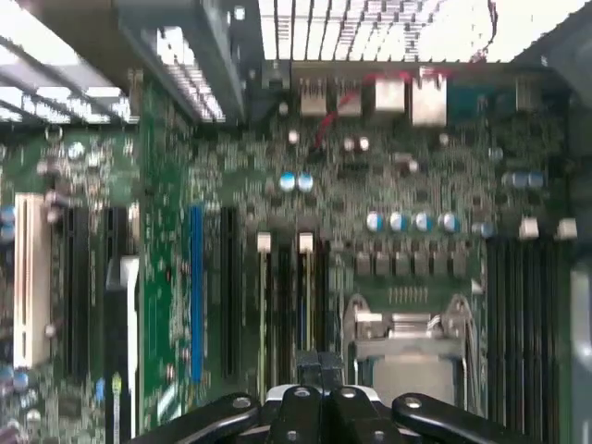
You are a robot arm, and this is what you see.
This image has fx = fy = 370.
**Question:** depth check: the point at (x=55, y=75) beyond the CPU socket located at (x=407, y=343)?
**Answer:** no

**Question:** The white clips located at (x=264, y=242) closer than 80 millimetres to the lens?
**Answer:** no

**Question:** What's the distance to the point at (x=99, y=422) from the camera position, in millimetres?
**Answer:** Somewhere near 195 millimetres.

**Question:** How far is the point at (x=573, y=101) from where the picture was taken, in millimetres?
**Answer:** I'd say 199 millimetres.

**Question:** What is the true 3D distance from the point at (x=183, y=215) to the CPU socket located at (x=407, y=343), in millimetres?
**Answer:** Just about 132 millimetres.

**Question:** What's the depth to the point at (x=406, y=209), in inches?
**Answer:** Depth: 7.9 inches.

